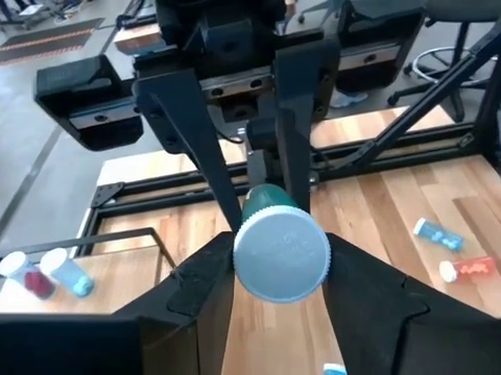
(1) What gripper opening do I need for the white cap at pixel (283, 246), in centimetres?
Solution: 2.6 cm
